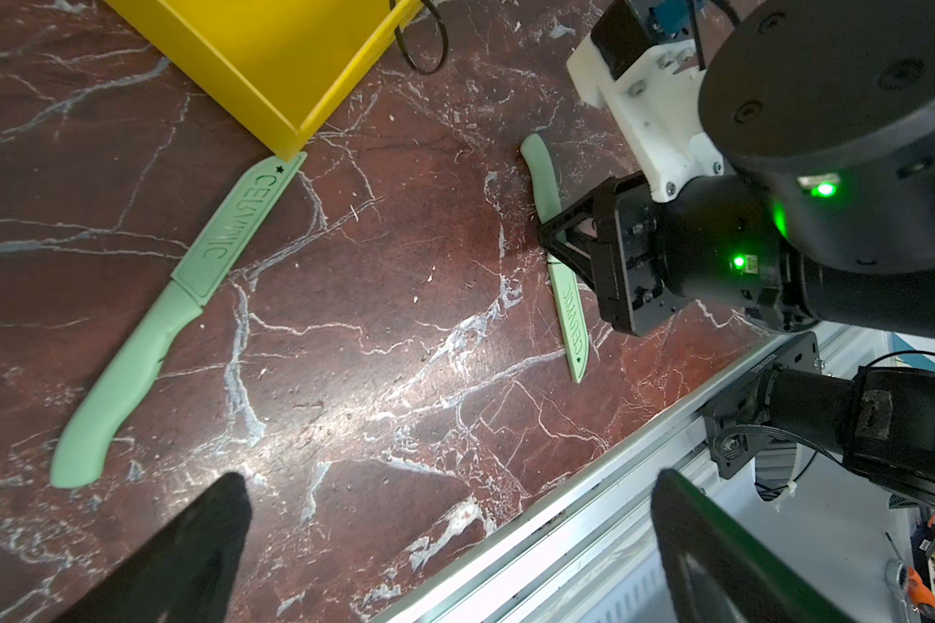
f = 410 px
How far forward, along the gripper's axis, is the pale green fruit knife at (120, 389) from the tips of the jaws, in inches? about 2.9 inches
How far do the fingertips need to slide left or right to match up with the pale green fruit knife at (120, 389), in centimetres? 14.3 centimetres left
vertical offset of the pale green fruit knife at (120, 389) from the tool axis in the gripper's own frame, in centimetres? 4.2 centimetres down
